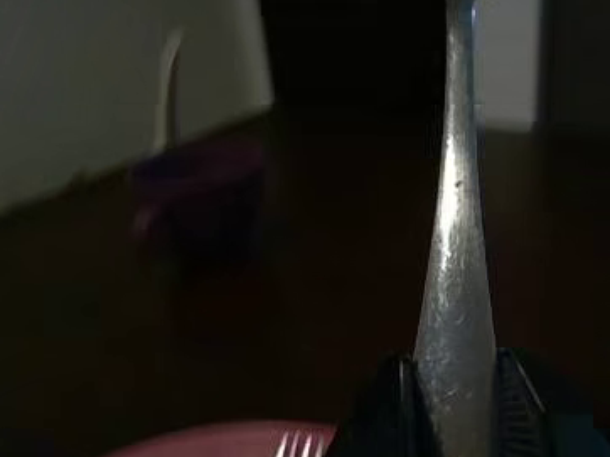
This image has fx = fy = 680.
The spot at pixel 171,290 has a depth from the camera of 0.46 m.
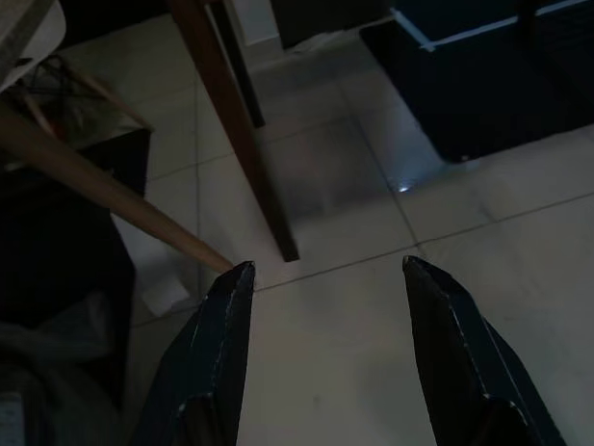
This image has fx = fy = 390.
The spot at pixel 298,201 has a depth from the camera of 1.07 m.
